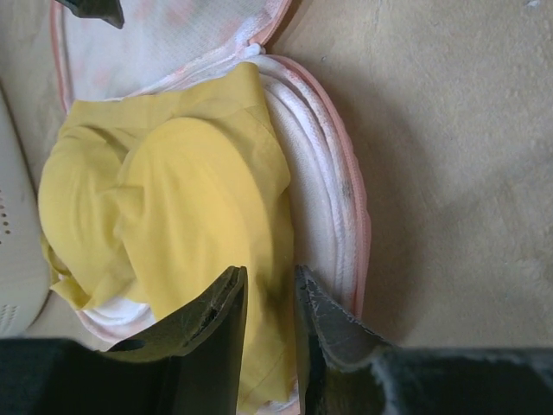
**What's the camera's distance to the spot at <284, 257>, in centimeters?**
Roughly 14.6 cm from the viewpoint.

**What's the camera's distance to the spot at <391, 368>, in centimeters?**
Roughly 3.1 cm from the viewpoint.

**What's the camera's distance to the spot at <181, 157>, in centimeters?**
Roughly 19.2 cm from the viewpoint.

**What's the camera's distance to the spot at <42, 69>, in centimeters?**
Roughly 40.5 cm from the viewpoint.

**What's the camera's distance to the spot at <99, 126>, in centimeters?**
Roughly 25.6 cm from the viewpoint.

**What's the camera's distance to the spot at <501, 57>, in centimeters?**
Roughly 12.1 cm from the viewpoint.

